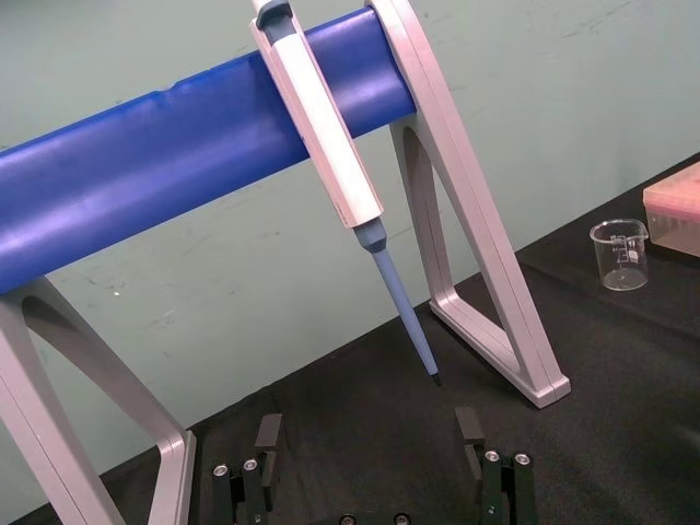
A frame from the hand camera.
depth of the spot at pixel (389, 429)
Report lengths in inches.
approx. 12 inches

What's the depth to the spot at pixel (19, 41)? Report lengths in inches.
approx. 20 inches

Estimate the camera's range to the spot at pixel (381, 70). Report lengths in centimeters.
approx. 25 centimeters

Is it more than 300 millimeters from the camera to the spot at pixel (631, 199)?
yep

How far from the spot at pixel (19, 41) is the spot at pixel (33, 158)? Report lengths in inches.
approx. 16 inches

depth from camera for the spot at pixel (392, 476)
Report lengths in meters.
approx. 0.27 meters

